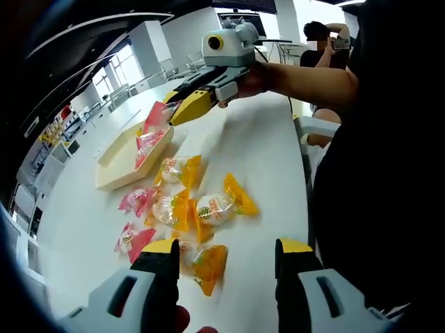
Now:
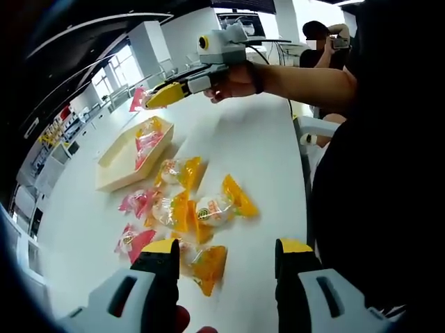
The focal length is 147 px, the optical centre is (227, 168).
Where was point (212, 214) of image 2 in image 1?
[213, 212]
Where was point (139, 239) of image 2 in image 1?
[139, 238]
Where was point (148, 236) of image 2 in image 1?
[148, 235]
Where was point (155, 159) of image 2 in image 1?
[155, 158]
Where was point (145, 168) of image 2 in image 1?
[145, 167]
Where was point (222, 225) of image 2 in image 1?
[222, 224]
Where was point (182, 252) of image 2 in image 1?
[182, 252]
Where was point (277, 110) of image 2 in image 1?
[278, 110]
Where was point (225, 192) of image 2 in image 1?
[226, 191]
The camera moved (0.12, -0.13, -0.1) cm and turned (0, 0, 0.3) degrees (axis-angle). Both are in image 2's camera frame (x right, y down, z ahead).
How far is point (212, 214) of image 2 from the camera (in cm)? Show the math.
Match in image 1: (213, 212)
Lens distortion: small
Corrected for the turn = (213, 212) rotated by (0, 0, -0.3) degrees = (213, 212)
Parallax in y = 212 − 214 = -2 px, too small to triangulate
Estimated depth ≈ 13.3 cm
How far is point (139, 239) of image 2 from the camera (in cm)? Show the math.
Match in image 1: (139, 238)
Lens distortion: too large to triangulate
Estimated depth ≈ 12.4 cm
